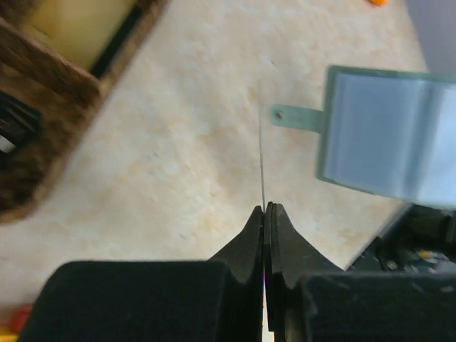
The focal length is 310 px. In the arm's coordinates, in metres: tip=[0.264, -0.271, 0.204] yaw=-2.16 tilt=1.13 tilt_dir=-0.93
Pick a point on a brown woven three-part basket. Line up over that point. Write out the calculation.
Brown woven three-part basket: at (35, 75)
Spot straight below the gripper: (160, 214)
Error right in the picture ≈ -0.110 m
Error up in the picture ≈ 0.107 m
Picture right, in the arm's axes = (cos(yaw), sin(yaw)) = (cos(-2.16), sin(-2.16)) = (-0.556, -0.831)
Picture up, in the arm's axes = (-sin(yaw), cos(yaw)) = (0.831, -0.556)
Move = error right × picture right + error up × picture up = -0.110 × (-0.556, -0.831) + 0.107 × (0.831, -0.556) = (0.150, 0.032) m
Goal = tip + move = (0.264, -0.271) + (0.150, 0.032) = (0.414, -0.239) m
Distance to move = √(0.150² + 0.032²) = 0.153 m
Lined up already (within 0.02 m)? 0.153 ≥ 0.02, so no
